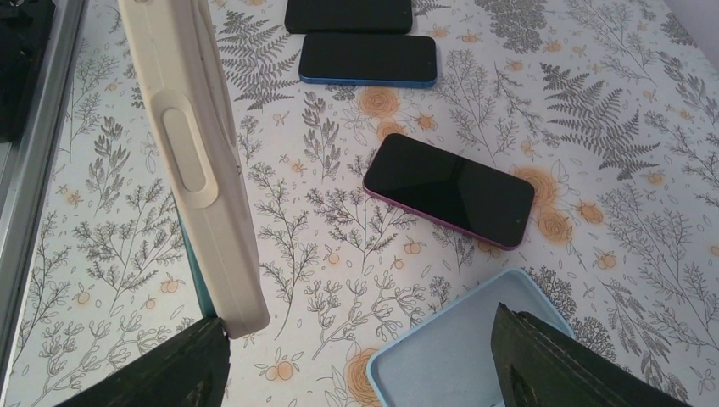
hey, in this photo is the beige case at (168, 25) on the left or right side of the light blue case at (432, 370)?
Left
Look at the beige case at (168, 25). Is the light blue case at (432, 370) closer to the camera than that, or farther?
Farther
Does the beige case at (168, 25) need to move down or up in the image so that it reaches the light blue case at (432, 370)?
Down
